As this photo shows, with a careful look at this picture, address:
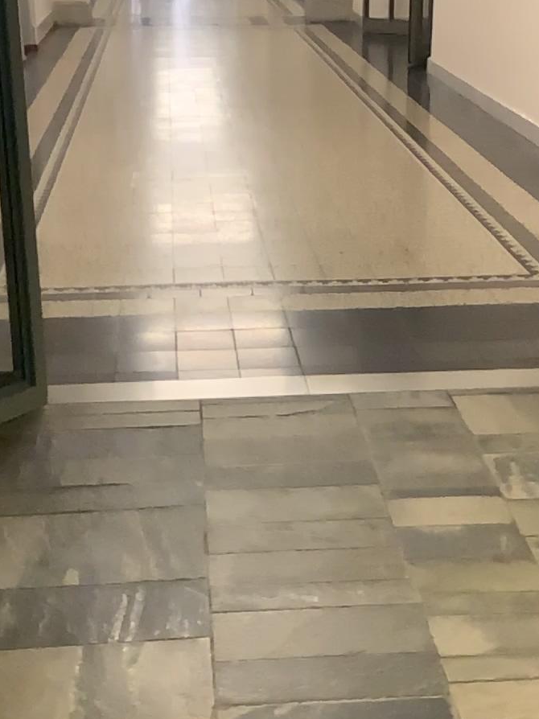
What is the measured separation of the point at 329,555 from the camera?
9.80 feet

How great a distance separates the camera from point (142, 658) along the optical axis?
2610 mm

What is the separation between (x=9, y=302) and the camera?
365 cm

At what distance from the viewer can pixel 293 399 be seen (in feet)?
12.7

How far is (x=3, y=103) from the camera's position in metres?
3.55

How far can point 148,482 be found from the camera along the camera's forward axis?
3.33 metres

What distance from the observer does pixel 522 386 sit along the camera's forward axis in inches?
155

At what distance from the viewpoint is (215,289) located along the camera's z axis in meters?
4.83

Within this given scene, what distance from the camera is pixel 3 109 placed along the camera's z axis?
355cm
